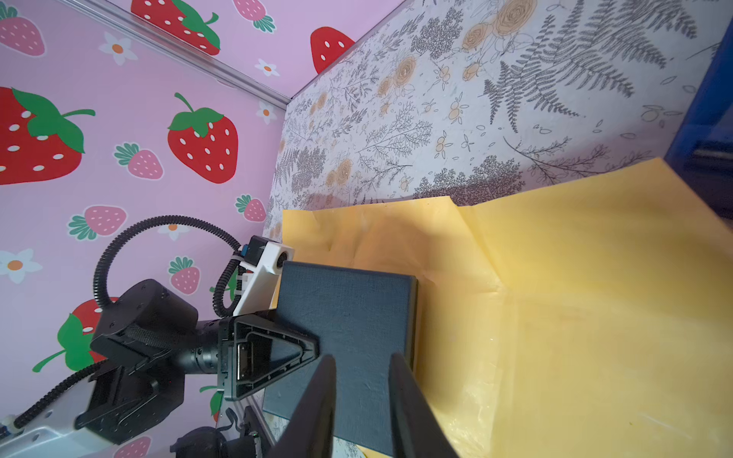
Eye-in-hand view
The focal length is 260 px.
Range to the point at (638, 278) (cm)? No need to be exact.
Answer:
From where the picture was taken, the point at (638, 278) is about 16 centimeters away.
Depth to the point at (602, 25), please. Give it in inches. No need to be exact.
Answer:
The point at (602, 25) lies at roughly 8 inches from the camera.
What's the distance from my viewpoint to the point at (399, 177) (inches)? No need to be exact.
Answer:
The distance between the lens and the point at (399, 177) is 13 inches.
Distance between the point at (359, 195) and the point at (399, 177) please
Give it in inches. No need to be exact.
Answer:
The distance separating the point at (359, 195) and the point at (399, 177) is roughly 3 inches.
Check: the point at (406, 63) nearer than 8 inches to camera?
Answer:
no
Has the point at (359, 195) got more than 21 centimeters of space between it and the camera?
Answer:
yes
